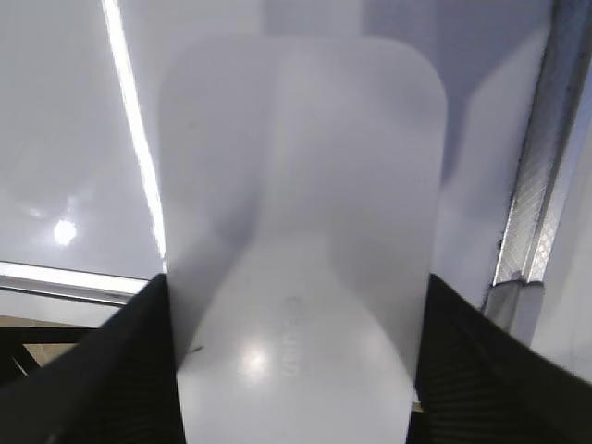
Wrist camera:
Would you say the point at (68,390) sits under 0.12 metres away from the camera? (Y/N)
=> Y
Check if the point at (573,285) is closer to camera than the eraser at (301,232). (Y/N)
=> N
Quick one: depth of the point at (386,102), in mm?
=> 92 millimetres or so.
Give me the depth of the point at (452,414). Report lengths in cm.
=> Looks like 8.9 centimetres.
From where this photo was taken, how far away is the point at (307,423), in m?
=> Somewhere near 0.115 metres.
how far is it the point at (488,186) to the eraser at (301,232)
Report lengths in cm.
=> Approximately 10.5 centimetres.
